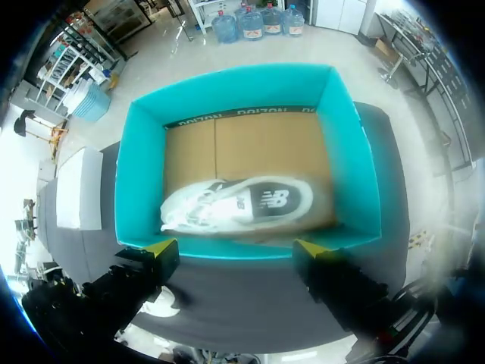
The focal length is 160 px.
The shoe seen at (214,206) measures 7.7 cm across.
